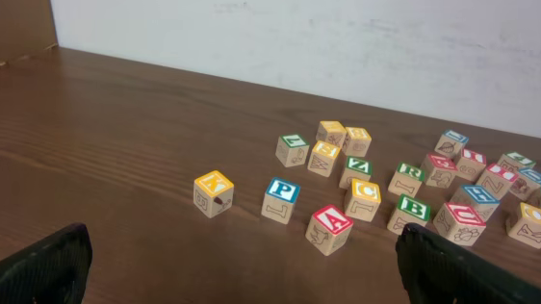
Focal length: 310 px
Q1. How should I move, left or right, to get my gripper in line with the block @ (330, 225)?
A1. right

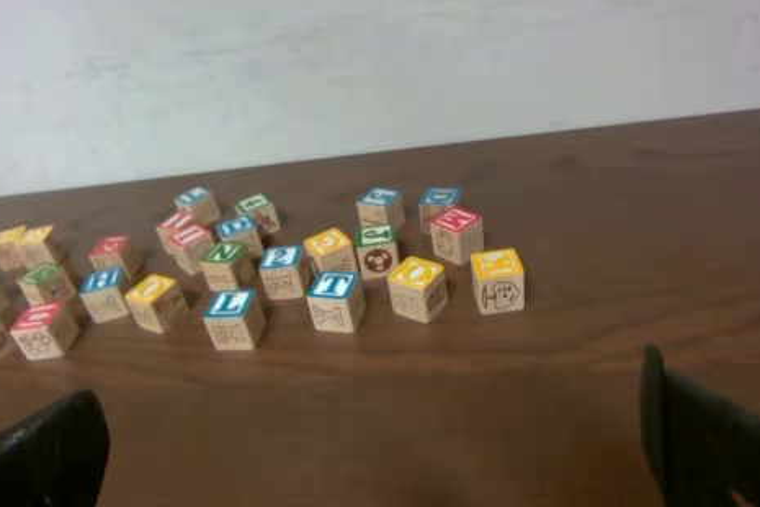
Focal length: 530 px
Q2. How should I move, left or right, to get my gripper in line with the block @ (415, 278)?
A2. right

